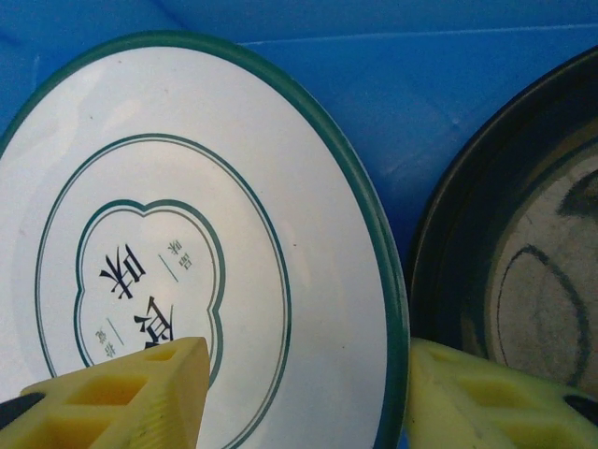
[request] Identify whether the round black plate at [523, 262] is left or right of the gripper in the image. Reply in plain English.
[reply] Compared with the jaws, the round black plate at [523, 262] is off to the right.
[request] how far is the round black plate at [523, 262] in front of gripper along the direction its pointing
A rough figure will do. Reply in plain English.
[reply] Along where the gripper points, the separation between its tips and the round black plate at [523, 262] is 0.02 meters.
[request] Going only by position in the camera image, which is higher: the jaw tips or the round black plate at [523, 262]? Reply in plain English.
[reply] In the camera image, the round black plate at [523, 262] appears higher than the jaw tips.
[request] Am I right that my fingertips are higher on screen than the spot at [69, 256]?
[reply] No.
